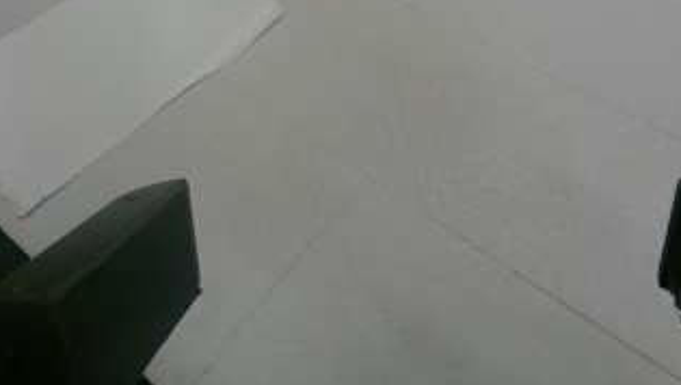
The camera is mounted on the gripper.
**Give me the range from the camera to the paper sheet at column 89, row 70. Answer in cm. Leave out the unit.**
24.3

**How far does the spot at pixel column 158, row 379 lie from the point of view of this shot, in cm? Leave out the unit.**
17.3

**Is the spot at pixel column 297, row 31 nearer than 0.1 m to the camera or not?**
No.

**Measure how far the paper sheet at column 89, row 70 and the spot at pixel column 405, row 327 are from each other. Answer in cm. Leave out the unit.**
19.9

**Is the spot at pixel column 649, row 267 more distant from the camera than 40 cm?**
No.

